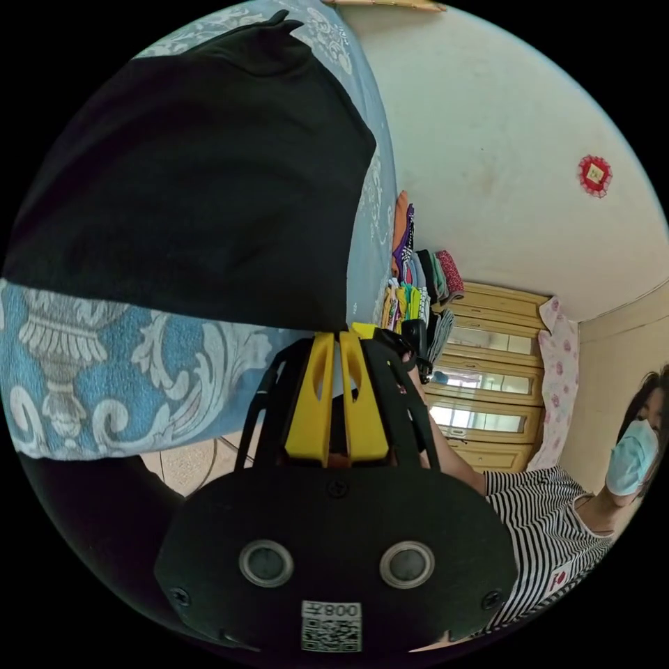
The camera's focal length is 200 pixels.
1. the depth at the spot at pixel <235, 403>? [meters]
0.17 m
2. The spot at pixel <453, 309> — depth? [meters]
2.24 m
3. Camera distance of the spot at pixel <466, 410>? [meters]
2.07 m
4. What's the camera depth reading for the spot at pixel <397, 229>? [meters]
1.15 m
